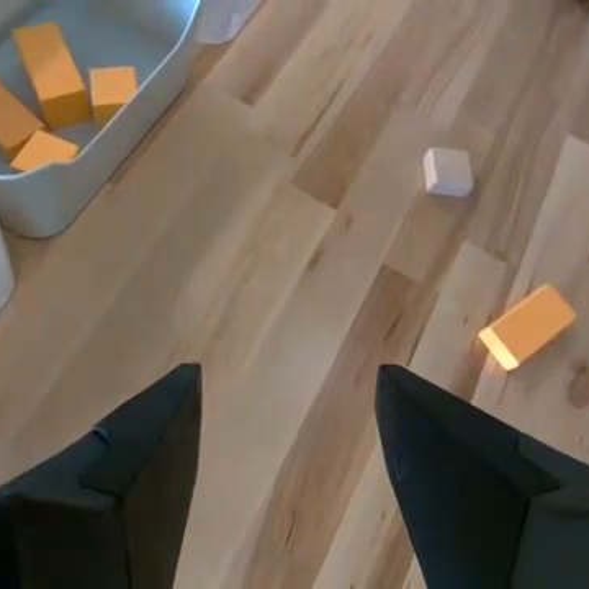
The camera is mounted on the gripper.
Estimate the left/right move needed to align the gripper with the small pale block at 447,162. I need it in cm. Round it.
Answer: For the small pale block at 447,162: 13 centimeters to the right.
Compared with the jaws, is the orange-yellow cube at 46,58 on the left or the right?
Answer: That's left.
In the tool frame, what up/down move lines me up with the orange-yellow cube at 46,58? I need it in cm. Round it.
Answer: The gripper's vertical error to the orange-yellow cube at 46,58, expressed in its own frame, is 9 centimeters up.
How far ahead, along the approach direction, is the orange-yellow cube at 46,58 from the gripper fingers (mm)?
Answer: 276 millimeters forward.
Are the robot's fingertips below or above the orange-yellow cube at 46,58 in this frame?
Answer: The robot's fingertips appear below the orange-yellow cube at 46,58 in the frame.
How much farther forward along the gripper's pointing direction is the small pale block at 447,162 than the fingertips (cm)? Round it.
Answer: About 29 centimeters along the axis.
